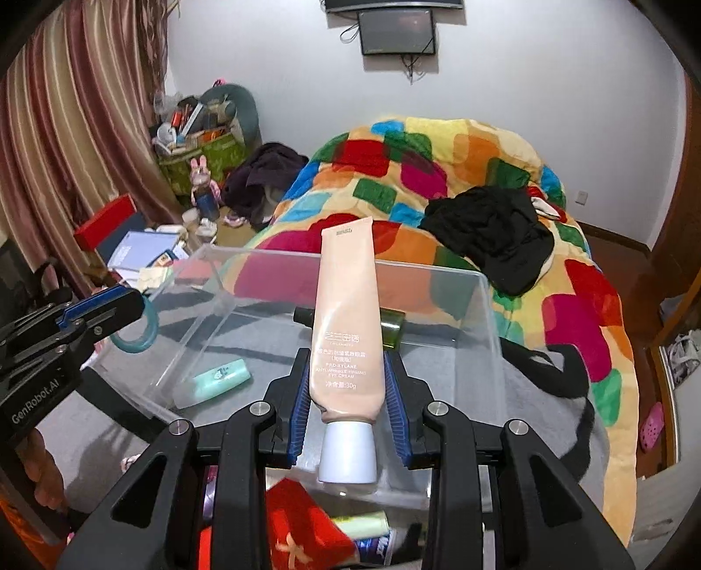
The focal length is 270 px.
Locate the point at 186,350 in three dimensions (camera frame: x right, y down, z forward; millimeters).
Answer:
(-155, 59, 230)

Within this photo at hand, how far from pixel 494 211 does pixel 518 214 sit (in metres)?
0.075

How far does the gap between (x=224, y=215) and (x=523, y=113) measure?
166.5 cm

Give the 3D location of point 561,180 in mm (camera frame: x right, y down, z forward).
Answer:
(1385, -705, 1203)

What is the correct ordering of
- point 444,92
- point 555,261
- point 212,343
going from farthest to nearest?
point 444,92 → point 555,261 → point 212,343

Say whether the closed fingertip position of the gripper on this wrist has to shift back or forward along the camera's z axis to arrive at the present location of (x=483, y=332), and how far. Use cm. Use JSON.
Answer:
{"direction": "forward", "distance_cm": 2.8}

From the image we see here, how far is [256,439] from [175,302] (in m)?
0.196

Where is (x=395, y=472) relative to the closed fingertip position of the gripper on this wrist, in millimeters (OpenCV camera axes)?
(33, 84, 19)

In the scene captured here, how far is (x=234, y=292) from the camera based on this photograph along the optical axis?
0.900 feet

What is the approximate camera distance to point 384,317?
19.6cm

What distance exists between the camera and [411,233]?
0.459 m

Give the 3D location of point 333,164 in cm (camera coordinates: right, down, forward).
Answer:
(-3.0, -35.2, 69.2)

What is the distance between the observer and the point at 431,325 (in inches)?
8.92

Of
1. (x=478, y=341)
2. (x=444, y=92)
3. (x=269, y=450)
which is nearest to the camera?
(x=269, y=450)

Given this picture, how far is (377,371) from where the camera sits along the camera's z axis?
10.7 centimetres

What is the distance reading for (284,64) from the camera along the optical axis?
1196 mm

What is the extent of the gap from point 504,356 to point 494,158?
2.160ft

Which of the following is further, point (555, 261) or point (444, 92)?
point (444, 92)

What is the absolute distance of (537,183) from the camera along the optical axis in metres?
0.617

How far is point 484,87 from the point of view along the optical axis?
3.334 feet

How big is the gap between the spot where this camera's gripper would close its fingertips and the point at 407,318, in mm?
114

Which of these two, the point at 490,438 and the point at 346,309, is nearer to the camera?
the point at 490,438

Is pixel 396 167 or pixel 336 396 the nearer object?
pixel 336 396

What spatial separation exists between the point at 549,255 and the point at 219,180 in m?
1.623

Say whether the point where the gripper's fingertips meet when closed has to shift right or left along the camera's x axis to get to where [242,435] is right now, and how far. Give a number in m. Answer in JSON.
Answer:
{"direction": "left", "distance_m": 0.029}

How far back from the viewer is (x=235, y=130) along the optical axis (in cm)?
141.7

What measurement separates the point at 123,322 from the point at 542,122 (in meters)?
1.841
